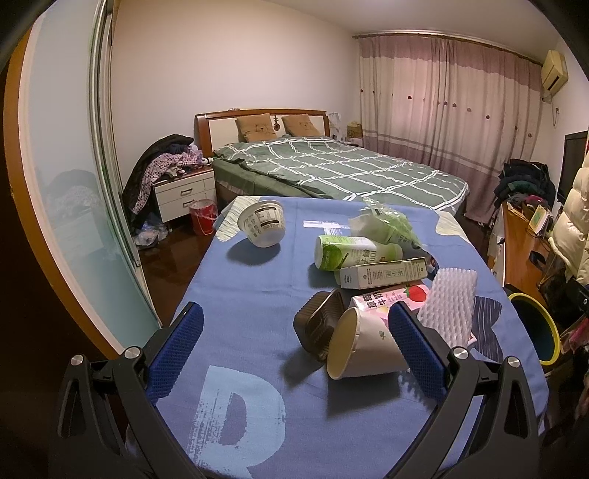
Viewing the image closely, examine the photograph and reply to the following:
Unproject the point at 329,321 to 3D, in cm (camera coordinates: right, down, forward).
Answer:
(4.2, 8.8, 24.0)

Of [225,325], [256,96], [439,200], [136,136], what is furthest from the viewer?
[256,96]

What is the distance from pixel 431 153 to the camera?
2.511m

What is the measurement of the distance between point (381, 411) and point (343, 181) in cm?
136.0

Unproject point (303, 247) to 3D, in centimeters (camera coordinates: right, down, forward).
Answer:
(2.2, 0.9, 43.1)

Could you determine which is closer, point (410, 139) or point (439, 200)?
point (439, 200)

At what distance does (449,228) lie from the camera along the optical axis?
1.633 ft

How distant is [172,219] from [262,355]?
6.383 ft

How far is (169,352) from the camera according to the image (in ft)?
0.238

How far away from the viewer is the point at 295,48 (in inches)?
84.30

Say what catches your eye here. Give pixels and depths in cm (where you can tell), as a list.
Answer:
- brown plastic tray (318, 328): 22.7 cm
- pink strawberry milk carton (390, 300)
- white tub (262, 223): 38.7 cm
- white foam sleeve (447, 306): 22.1 cm
- paper cup (363, 348): 18.3 cm
- white box (383, 274): 28.1 cm

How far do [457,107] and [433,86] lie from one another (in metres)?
0.442

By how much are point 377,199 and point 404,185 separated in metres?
0.454

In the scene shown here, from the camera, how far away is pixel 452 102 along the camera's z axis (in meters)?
1.982

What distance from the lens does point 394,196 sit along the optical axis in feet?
3.908

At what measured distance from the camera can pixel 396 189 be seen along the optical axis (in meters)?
1.302

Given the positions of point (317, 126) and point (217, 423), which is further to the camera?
point (317, 126)

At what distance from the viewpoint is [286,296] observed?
327mm
